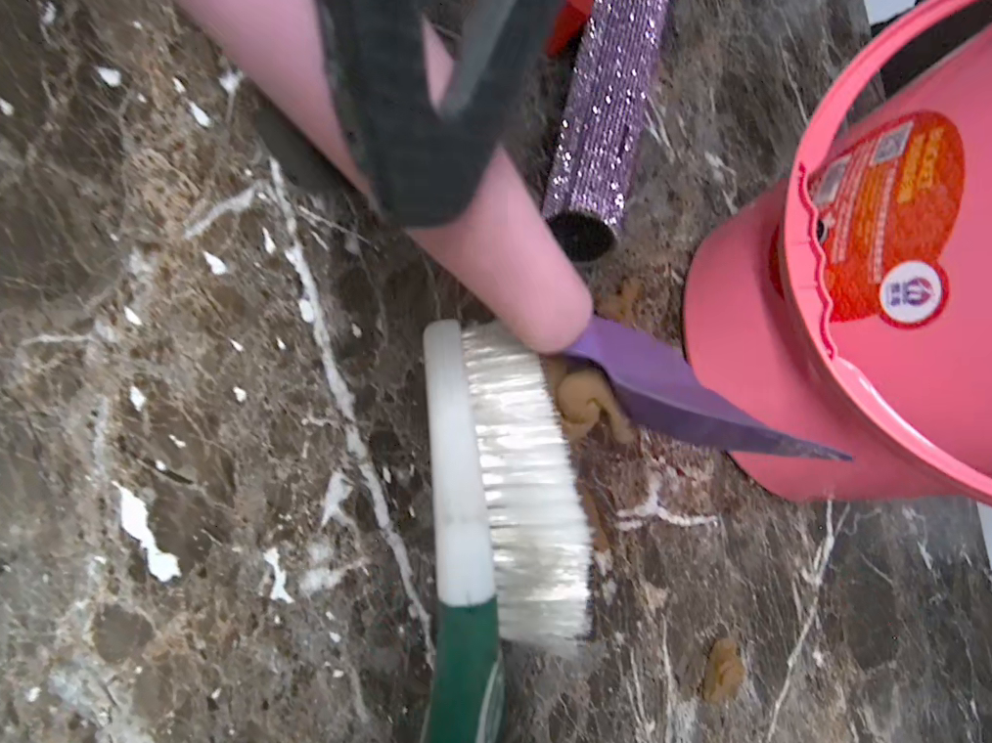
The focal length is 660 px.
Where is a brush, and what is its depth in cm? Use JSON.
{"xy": [511, 515], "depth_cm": 12.0}
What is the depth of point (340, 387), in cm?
25.2
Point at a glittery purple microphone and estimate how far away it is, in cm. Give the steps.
Position in the image: (608, 100)
Opposite edges: (577, 55), (655, 72)
Span in the image = sqrt((655 - 577)^2 + (72 - 55)^2) = 80 px
Actual span: about 3.8 cm
Depth = focal length * actual span / span in the image = 660 * 3.8 / 80 = 31.4 cm
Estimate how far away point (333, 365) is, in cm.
25.2
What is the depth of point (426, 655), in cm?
24.9
